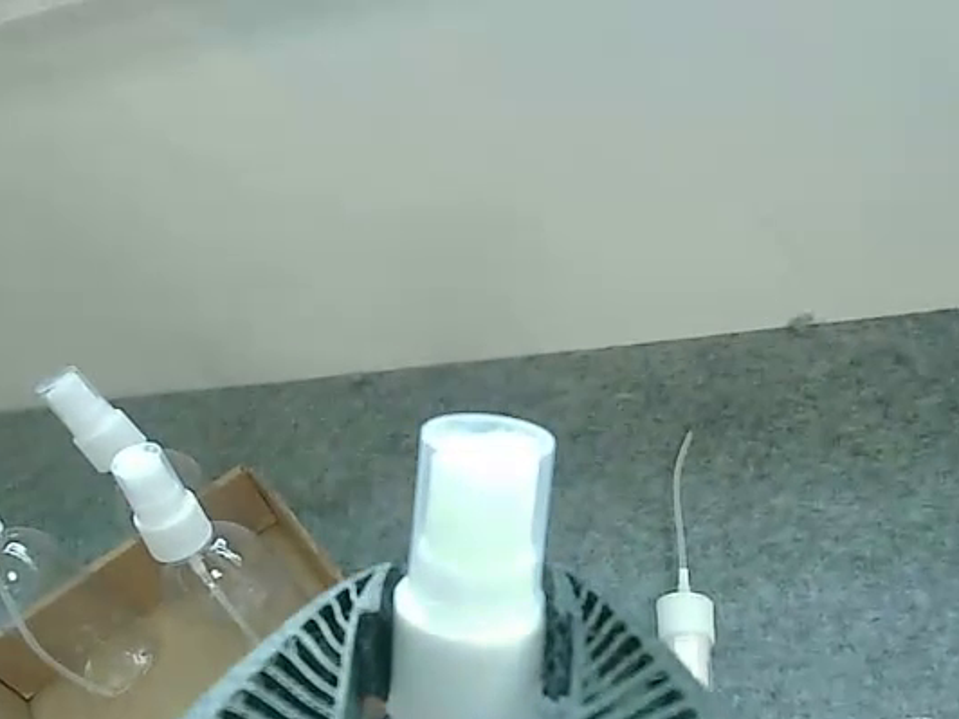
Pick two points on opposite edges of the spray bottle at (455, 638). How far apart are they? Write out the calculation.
True span: about 2.1 cm
Opposite edges: (395, 635), (541, 644)
Span in the image = sqrt((541 - 395)^2 + (644 - 635)^2) = 146 px
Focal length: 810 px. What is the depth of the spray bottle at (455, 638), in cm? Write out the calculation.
Distance = focal length * true span / span in the image = 810 * 2.1 / 146 = 11.7 cm
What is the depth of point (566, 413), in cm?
44.0
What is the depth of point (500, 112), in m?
0.377
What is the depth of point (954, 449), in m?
0.358
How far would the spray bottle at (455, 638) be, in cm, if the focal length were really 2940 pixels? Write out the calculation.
Distance = focal length * true span / span in the image = 2940 * 2.1 / 146 = 42.3 cm
